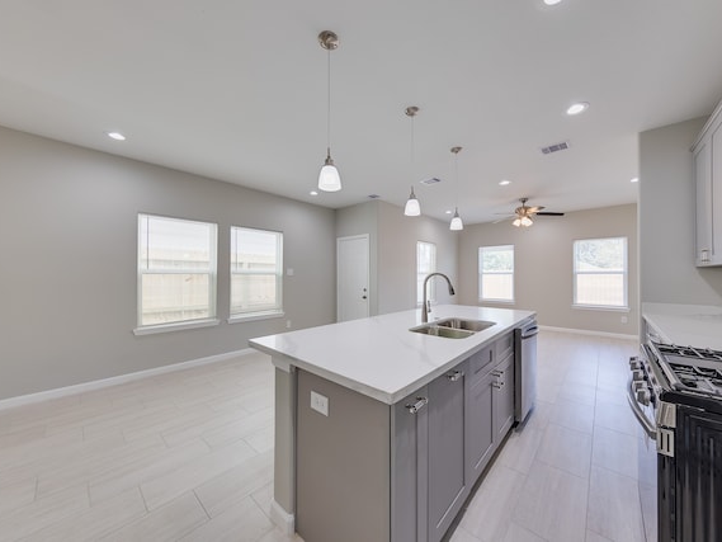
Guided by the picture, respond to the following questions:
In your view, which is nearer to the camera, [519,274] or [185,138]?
[185,138]

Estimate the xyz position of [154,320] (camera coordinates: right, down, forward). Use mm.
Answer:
(-2709, 652, 3750)

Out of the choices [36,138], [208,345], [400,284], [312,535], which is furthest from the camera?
[400,284]

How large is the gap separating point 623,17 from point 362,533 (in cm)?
284

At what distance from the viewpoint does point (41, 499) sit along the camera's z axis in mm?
1698

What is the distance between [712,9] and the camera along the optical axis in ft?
4.75

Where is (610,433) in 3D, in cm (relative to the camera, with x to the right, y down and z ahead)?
(207, 135, 228)

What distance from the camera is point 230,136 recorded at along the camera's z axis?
9.66ft

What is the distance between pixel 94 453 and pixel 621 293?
26.3 ft

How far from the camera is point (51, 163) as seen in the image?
3.04 metres

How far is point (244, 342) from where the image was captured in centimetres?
453

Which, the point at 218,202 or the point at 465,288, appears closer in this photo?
the point at 218,202

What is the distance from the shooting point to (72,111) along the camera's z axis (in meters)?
2.53

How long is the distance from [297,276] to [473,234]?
489cm

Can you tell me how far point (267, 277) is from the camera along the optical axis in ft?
16.3

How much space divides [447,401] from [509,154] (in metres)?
3.04

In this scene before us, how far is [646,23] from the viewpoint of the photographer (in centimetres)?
153

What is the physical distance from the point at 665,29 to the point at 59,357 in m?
5.67

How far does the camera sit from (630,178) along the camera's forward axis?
394 cm

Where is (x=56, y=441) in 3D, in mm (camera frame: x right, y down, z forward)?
(-2397, 1342, 2268)

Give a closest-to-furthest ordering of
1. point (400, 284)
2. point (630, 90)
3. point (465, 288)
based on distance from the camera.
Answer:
1. point (630, 90)
2. point (400, 284)
3. point (465, 288)

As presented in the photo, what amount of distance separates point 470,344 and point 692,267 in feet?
8.37
